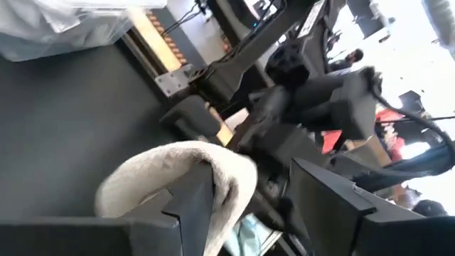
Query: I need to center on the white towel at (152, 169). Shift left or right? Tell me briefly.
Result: The white towel at (152, 169) is positioned to the gripper's left.
